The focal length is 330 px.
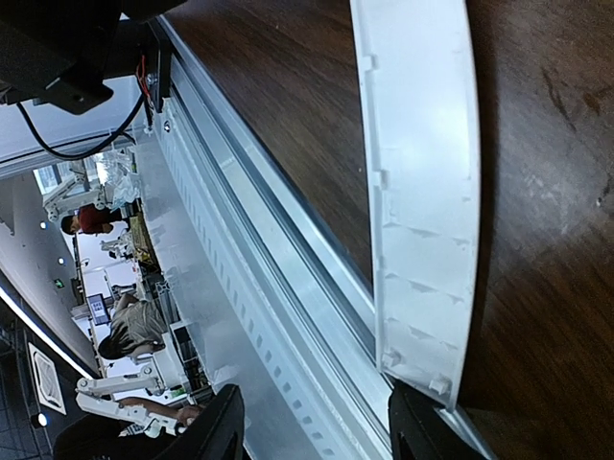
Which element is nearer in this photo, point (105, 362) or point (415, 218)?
point (415, 218)

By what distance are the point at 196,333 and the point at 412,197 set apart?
45.5 centimetres

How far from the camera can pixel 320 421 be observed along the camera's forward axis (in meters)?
0.148

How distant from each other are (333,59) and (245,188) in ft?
0.273

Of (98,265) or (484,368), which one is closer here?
(484,368)

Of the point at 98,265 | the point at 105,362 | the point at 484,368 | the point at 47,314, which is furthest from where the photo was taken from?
the point at 47,314

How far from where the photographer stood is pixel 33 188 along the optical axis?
3.255 meters

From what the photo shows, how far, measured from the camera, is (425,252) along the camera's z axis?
0.236 ft

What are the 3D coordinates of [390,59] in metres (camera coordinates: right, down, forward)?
(0.018, -0.037, 0.064)

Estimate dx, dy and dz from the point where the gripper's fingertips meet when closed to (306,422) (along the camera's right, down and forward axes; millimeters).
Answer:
(-5, 58, 74)

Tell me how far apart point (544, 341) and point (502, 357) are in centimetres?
1.2

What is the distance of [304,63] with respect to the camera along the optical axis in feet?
0.303

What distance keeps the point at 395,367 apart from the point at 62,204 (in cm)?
124.9

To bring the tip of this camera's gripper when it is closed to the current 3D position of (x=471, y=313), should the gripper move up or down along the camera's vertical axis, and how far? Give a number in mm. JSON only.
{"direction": "up", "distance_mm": 35}

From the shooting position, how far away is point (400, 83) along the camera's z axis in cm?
6.4

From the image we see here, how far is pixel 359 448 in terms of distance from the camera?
12.3 cm

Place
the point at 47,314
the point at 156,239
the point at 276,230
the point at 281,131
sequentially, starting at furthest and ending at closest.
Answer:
the point at 47,314 > the point at 156,239 > the point at 276,230 > the point at 281,131

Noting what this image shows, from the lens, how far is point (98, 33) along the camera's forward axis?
6.3cm

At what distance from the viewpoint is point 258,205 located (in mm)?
143

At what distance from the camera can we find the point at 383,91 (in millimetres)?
69

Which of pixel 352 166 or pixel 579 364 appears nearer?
pixel 579 364

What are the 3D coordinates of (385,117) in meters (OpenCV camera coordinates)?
(0.017, -0.025, 0.071)

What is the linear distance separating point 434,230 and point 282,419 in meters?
0.198

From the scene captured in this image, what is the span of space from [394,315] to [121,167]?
0.799 m

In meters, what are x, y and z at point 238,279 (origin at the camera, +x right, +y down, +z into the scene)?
(-0.044, 0.031, 0.189)

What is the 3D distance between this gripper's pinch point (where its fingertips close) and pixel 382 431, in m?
0.039

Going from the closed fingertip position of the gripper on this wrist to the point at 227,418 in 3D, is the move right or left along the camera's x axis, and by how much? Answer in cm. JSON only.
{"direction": "left", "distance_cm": 2.4}
